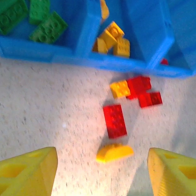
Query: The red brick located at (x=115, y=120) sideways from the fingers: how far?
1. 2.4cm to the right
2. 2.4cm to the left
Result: 1. 2.4cm to the right
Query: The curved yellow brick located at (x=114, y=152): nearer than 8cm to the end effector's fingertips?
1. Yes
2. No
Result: 2. No
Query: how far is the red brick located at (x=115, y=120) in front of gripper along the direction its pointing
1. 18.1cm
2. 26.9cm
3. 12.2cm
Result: 1. 18.1cm
